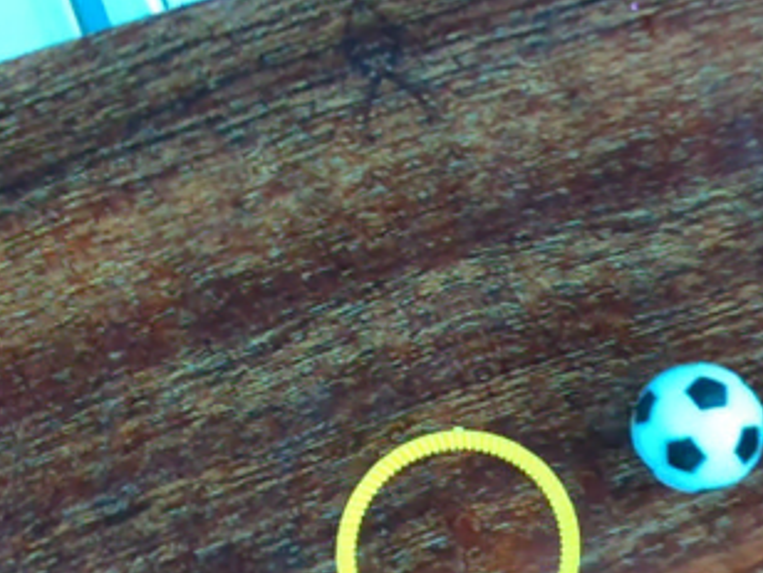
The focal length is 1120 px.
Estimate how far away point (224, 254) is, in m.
0.314
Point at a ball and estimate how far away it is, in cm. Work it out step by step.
Pixel: (699, 422)
Opposite edges: (688, 366), (709, 489)
Size in the image = √((709 - 688)² + (489 - 366)²) = 125 px
Physical size ≈ 3.4 cm
Depth = focal length × physical size / size in the image = 1120 × 3.4 / 125 = 30.5 cm
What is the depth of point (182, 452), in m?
0.315
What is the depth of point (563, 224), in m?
0.322
